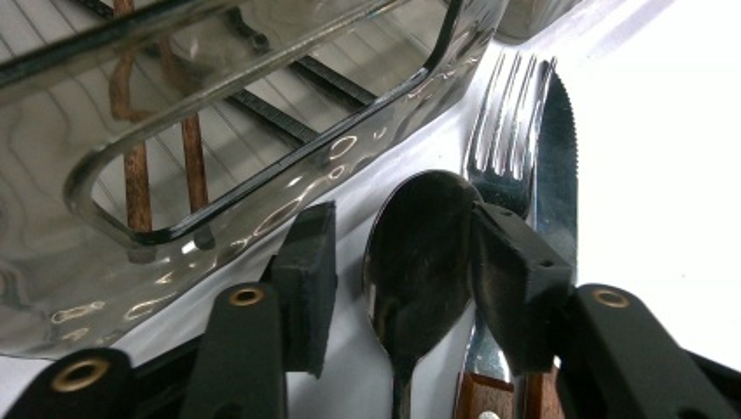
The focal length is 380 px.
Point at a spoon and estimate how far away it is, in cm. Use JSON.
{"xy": [415, 288], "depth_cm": 8.2}
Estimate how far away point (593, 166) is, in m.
0.136
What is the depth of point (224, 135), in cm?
12.6
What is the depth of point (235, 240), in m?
0.099
